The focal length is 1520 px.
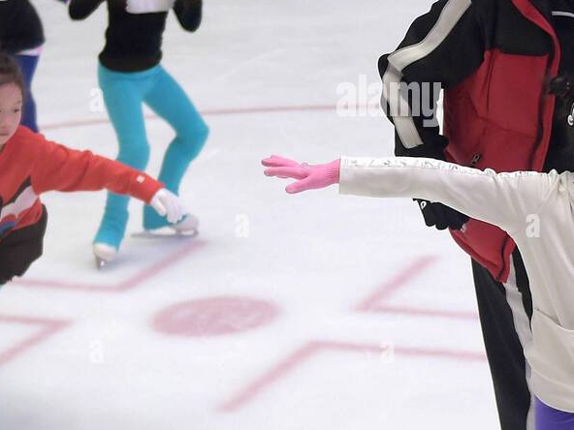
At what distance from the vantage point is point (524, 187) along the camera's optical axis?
3214 mm

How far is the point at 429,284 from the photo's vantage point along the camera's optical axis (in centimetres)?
587

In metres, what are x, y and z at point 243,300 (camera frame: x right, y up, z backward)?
(-0.16, -0.33, -5.87)

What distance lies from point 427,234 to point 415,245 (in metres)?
0.14

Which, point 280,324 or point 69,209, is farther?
point 69,209

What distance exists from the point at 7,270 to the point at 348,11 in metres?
6.38

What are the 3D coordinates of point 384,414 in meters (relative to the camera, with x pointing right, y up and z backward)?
(0.31, -0.63, -4.80)

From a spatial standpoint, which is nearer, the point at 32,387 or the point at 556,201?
the point at 556,201

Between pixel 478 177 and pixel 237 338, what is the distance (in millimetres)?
2446

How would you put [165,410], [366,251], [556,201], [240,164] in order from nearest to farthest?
[556,201] → [165,410] → [366,251] → [240,164]

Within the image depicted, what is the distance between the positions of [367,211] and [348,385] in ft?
6.01

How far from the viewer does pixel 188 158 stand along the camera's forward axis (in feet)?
21.6

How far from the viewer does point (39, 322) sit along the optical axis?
227 inches

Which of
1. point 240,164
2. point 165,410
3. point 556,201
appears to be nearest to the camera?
point 556,201

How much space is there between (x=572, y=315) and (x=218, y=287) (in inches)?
114

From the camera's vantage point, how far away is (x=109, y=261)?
6313mm

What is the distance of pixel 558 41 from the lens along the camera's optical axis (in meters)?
3.20

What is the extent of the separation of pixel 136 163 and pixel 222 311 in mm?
934

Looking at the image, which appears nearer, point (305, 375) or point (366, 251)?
point (305, 375)

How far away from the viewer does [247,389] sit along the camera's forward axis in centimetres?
508

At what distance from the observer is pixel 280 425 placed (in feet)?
15.7

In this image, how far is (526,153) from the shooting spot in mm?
3329

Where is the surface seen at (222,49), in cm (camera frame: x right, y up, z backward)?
(-42, 108, -989)
